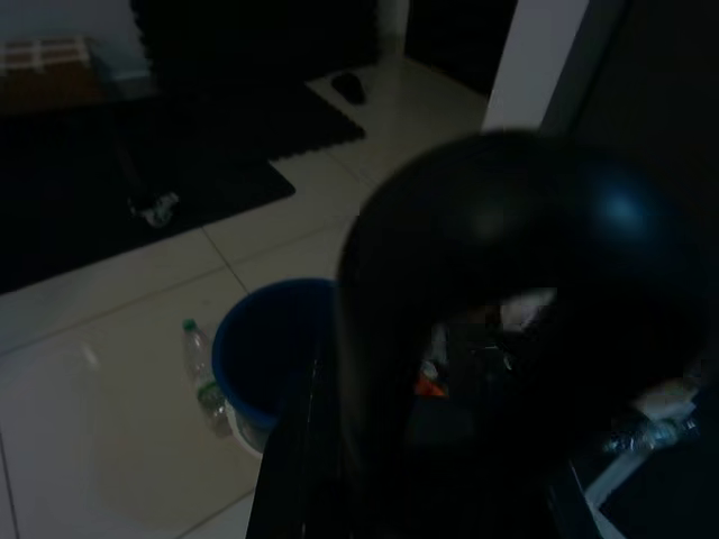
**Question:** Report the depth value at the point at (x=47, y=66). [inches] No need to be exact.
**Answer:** Approximately 46 in.

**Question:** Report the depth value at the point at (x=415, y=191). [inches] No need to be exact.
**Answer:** Approximately 3 in.

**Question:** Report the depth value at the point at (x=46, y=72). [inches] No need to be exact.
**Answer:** Approximately 46 in.

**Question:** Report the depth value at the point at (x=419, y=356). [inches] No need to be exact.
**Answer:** Approximately 3 in.

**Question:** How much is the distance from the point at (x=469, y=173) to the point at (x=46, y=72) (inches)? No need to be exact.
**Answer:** Approximately 59 in.

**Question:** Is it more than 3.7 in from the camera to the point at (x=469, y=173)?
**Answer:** No.

